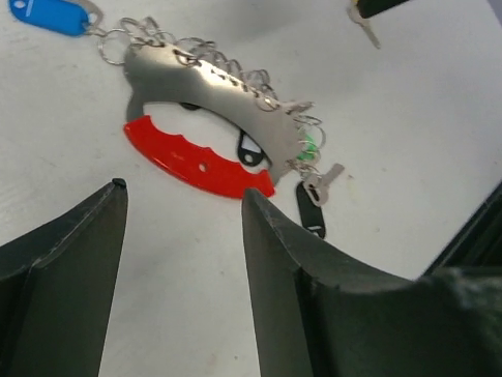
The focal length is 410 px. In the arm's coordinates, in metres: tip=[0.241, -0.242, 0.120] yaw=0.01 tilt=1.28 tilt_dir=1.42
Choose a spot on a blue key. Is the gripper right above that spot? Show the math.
Blue key: at (50, 10)
Where the gripper would land: (102, 232)
Error right in the picture ≈ -0.049 m
Error up in the picture ≈ 0.132 m
Picture right, in the arm's axes = (cos(yaw), sin(yaw)) = (cos(0.01), sin(0.01)) = (1.000, 0.010)
Picture up, in the arm's axes = (-sin(yaw), cos(yaw)) = (-0.010, 1.000)
Move = error right * picture right + error up * picture up = -0.049 * (1.000, 0.010) + 0.132 * (-0.010, 1.000) = (-0.050, 0.132) m
Target = tip + move = (0.241, -0.242) + (-0.050, 0.132) = (0.191, -0.110) m
Distance to move = sqrt((-0.050)^2 + 0.132^2) = 0.141 m
Lined up (within 0.02 m)? 0.141 >= 0.02, so no
